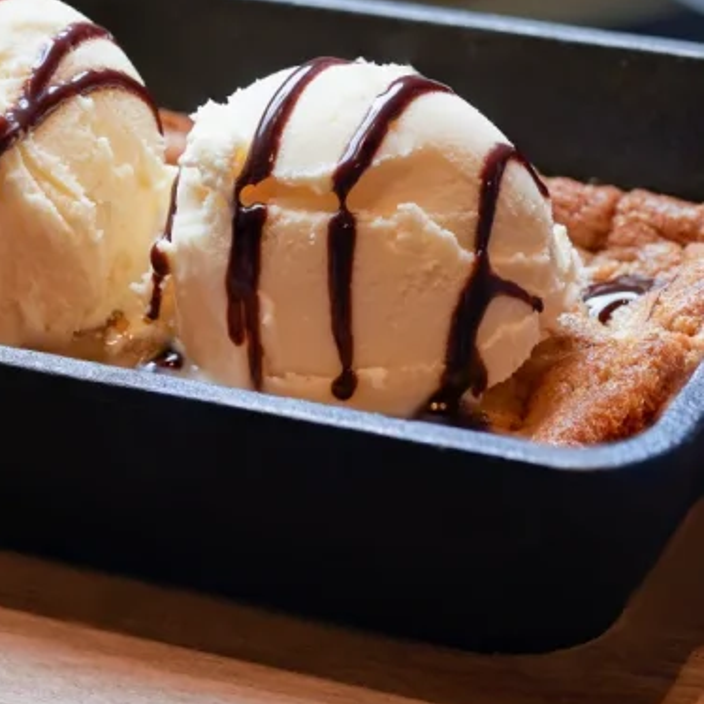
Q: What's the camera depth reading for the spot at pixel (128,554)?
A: 13.7 inches
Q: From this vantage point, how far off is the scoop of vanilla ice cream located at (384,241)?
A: 13.7 inches
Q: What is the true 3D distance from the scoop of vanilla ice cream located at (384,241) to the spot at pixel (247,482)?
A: 1.6 inches
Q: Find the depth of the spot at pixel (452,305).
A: 13.8 inches
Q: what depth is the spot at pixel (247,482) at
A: 13.1 inches
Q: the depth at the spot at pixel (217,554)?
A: 13.5 inches
